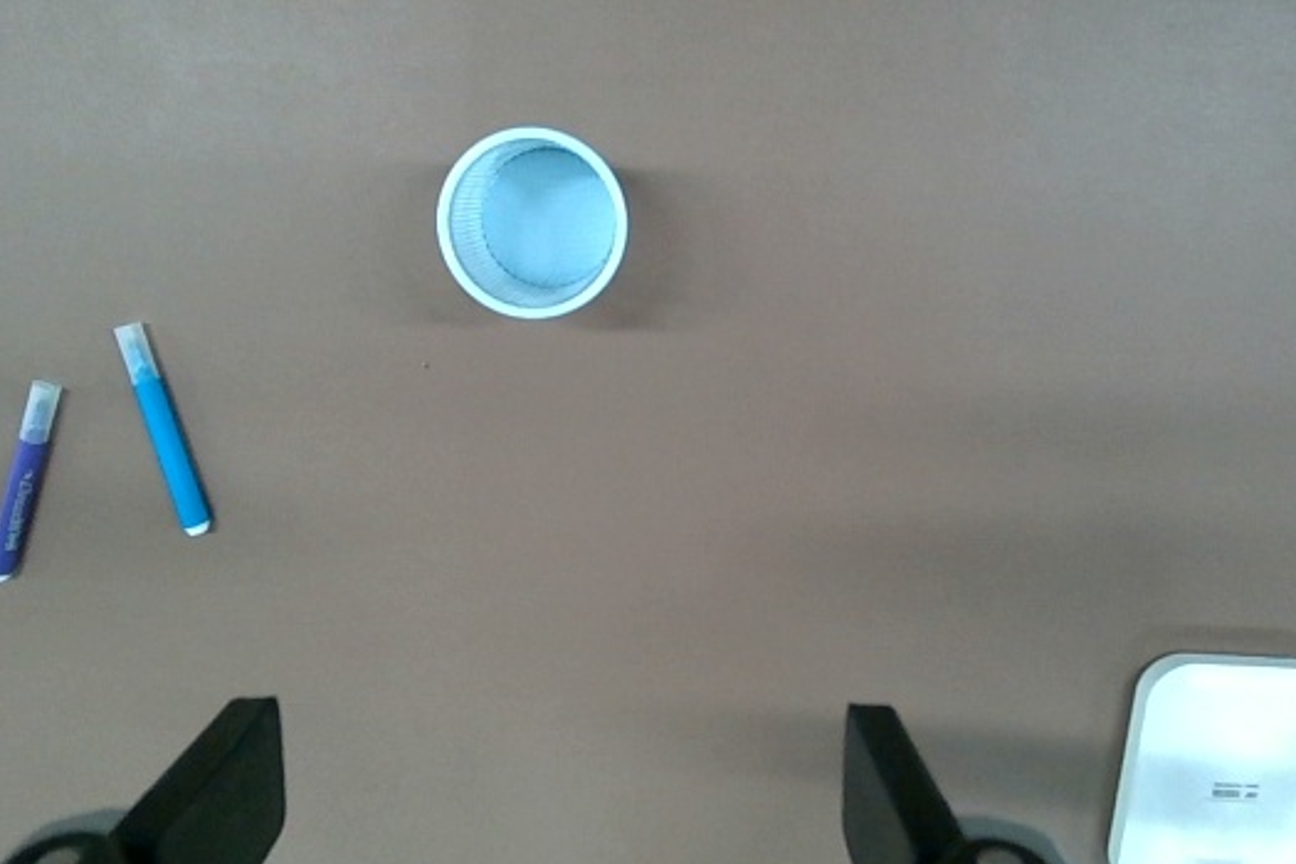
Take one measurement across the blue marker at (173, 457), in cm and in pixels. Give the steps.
True size ≈ 13.2 cm
Edges: (126, 324), (200, 534)
Size in pixels = √((200 − 126)² + (534 − 324)²) = 223 px
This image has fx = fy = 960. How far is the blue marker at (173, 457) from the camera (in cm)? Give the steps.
Distance from the camera = focal length × true size / size in pixels = 960 × 13.2 / 223 = 56.8 cm
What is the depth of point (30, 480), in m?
0.573
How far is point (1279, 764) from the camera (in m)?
0.584
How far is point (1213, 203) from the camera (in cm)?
53.9
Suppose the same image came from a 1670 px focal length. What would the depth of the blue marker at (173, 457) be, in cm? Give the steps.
Distance from the camera = focal length × true size / size in pixels = 1670 × 13.2 / 223 = 98.9 cm
